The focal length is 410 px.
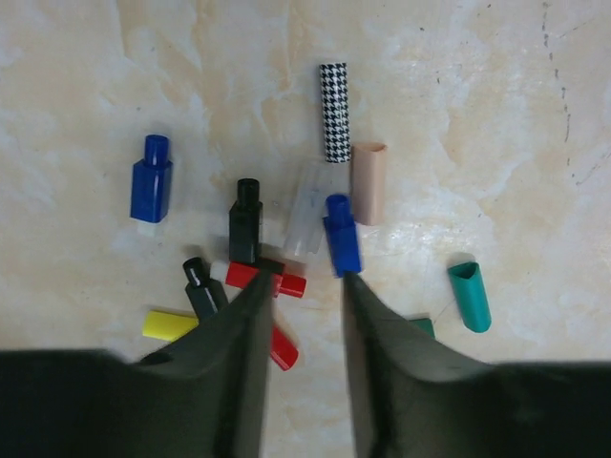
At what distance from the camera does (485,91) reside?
14.7 cm

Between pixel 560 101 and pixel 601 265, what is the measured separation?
75mm

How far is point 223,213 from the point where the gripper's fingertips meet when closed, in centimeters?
5.2

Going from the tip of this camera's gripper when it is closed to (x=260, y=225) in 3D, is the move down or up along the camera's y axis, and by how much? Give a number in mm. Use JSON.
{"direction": "up", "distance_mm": 21}

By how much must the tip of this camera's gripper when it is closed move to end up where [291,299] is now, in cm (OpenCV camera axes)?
(-0.7, 1.3, 4.4)

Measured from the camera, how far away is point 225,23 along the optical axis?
0.473 ft

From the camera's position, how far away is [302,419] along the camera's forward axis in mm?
227

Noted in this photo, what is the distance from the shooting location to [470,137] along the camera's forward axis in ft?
0.507

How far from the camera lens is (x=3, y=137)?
0.169 m

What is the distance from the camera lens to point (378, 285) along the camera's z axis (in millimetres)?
186

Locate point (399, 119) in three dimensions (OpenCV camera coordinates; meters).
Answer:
(0.035, -0.041, 0.154)

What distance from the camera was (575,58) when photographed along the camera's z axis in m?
0.140

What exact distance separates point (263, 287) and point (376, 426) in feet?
0.188

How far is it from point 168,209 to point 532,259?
157 mm

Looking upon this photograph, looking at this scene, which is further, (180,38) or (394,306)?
(394,306)

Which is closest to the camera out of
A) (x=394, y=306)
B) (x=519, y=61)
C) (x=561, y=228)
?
(x=519, y=61)

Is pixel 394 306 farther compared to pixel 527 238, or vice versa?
pixel 394 306

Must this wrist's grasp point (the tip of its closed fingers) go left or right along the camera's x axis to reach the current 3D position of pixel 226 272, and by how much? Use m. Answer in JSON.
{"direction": "left", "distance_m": 0.036}

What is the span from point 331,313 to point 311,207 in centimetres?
5.5

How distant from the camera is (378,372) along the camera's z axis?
7.2 centimetres

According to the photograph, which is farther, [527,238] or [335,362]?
[335,362]

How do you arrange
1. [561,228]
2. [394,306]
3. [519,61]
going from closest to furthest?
1. [519,61]
2. [561,228]
3. [394,306]

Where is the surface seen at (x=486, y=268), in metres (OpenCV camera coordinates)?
(0.078, 0.017, 0.178)

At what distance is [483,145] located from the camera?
15.5cm

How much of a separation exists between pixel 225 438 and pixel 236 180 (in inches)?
4.68

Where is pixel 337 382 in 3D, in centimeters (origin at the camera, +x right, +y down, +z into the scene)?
(1.7, 7.9, 21.3)
